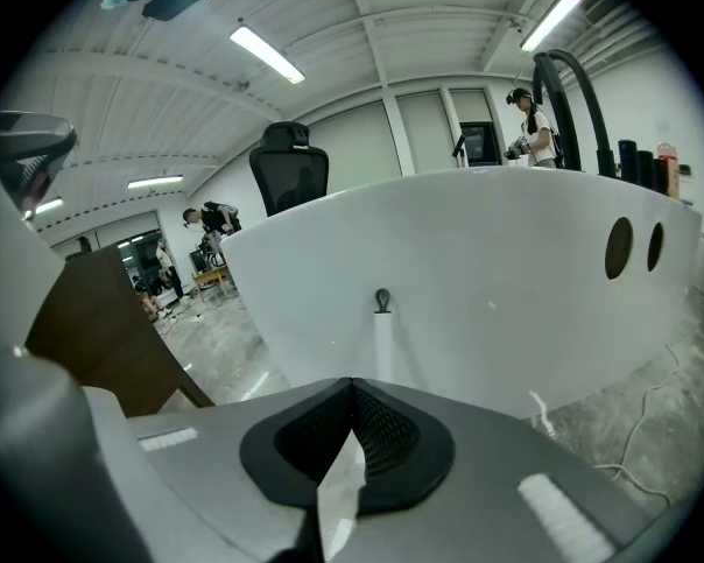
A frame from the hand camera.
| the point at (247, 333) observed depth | 112 cm |
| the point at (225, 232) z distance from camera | 211 cm |
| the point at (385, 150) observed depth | 272 cm |
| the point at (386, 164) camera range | 282 cm |
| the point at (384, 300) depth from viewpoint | 22 cm |
